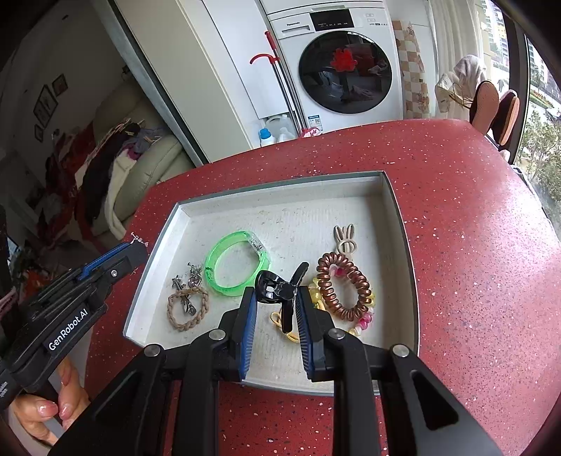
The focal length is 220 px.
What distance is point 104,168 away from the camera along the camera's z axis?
819 mm

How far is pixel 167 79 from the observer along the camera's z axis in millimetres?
671

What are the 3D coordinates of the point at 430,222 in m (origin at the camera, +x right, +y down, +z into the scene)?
(0.168, -0.019, 0.189)

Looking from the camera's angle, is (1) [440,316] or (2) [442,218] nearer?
(1) [440,316]

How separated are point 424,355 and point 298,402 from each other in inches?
4.36

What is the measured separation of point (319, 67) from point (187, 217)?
3.356 feet

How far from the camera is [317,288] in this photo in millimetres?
174

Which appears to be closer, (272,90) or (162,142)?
(162,142)

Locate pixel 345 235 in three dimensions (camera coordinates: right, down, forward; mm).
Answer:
(72, -4, 212)

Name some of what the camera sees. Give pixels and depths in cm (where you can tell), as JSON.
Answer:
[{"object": "green bangle", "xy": [235, 263]}, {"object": "black hair clip", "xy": [277, 289], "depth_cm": 11.6}]

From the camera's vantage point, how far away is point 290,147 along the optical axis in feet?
1.16

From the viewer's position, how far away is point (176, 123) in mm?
876

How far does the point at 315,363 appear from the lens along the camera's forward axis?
0.06 m

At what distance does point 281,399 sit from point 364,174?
0.767ft

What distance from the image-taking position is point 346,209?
0.23 meters

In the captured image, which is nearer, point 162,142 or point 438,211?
point 438,211

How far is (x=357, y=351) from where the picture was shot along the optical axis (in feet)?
0.21

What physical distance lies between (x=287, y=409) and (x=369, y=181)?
238 mm
